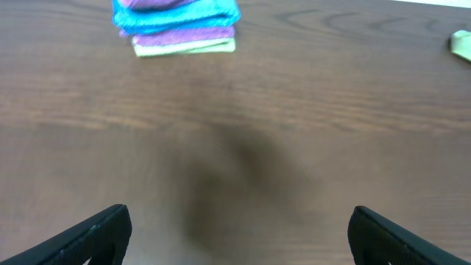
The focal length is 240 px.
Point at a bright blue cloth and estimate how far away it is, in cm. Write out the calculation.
Location: (207, 13)
Opposite edges: (113, 16), (240, 16)
Apparent size = 240 - 113 = 127 px
Real size ~ 16.3 cm
Depth = focal length * real size / apparent size = 240 * 16.3 / 127 = 30.8 cm
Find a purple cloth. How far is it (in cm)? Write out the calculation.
Location: (179, 36)
Opposite edges: (132, 41), (234, 30)
Apparent size = sqrt((234 - 132)**2 + (41 - 30)**2) = 103 px
Real size ~ 14.6 cm
Depth = focal length * real size / apparent size = 240 * 14.6 / 103 = 34.0 cm
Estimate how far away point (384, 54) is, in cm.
44.4
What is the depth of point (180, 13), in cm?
30.7
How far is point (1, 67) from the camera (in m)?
0.315
